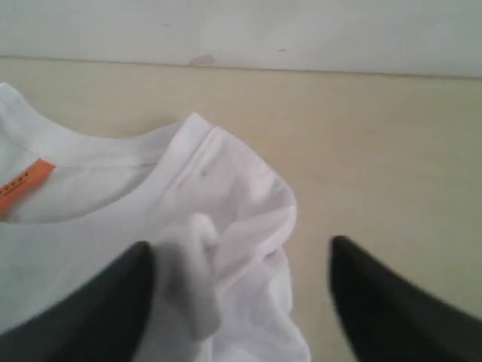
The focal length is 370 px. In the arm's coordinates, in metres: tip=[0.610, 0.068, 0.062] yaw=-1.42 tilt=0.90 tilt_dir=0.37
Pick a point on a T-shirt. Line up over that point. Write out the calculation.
T-shirt: pixel (183, 188)
Spot straight below the gripper: (265, 293)
Offset right in the image: about -0.042 m
Offset up in the image: about 0.054 m
Image right, in the arm's axes = (cos(yaw), sin(yaw)) = (cos(-1.42), sin(-1.42)) = (0.150, -0.989)
Image up, in the arm's axes = (-sin(yaw), cos(yaw)) = (0.989, 0.150)
Move = offset right * image right + offset up * image up = -0.042 * (0.150, -0.989) + 0.054 * (0.989, 0.150) = (0.047, 0.050) m
Target = tip + move = (0.610, 0.068) + (0.047, 0.050) = (0.657, 0.118) m
Length of the move = sqrt(0.047^2 + 0.050^2) = 0.069 m
Already lined up (within 0.02 m)? 0.069 >= 0.02, so no
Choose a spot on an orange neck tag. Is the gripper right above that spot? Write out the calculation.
Orange neck tag: pixel (22, 184)
Spot straight below the gripper: (265, 293)
Offset right in the image: about -0.145 m
Offset up in the image: about 0.067 m
Image right, in the arm's axes = (cos(yaw), sin(yaw)) = (cos(-1.42), sin(-1.42)) = (0.150, -0.989)
Image up, in the arm's axes = (-sin(yaw), cos(yaw)) = (0.989, 0.150)
Move = offset right * image right + offset up * image up = -0.145 * (0.150, -0.989) + 0.067 * (0.989, 0.150) = (0.045, 0.153) m
Target = tip + move = (0.610, 0.068) + (0.045, 0.153) = (0.655, 0.221) m
Length of the move = sqrt(0.045^2 + 0.153^2) = 0.159 m
Lined up (within 0.02 m)? 0.159 >= 0.02, so no
